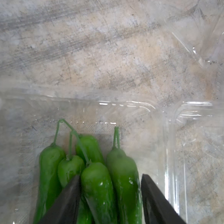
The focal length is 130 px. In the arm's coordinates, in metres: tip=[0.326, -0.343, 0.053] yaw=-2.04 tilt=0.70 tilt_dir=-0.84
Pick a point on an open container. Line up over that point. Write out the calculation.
Open container: pixel (128, 105)
Going straight down, the gripper lands at: (112, 182)
Error right in the picture: about 0.031 m
Error up in the picture: about 0.064 m
Picture right, in the arm's axes = (cos(yaw), sin(yaw)) = (cos(-2.04), sin(-2.04)) = (-0.452, -0.892)
Picture up, in the arm's axes = (-sin(yaw), cos(yaw)) = (0.892, -0.452)
Move = error right * picture right + error up * picture up = 0.031 * (-0.452, -0.892) + 0.064 * (0.892, -0.452) = (0.043, -0.057) m
Target = tip + move = (0.326, -0.343) + (0.043, -0.057) = (0.369, -0.400) m
Length of the move = sqrt(0.043^2 + (-0.057)^2) = 0.071 m
Lined up already (within 0.02 m)? 0.071 >= 0.02, so no
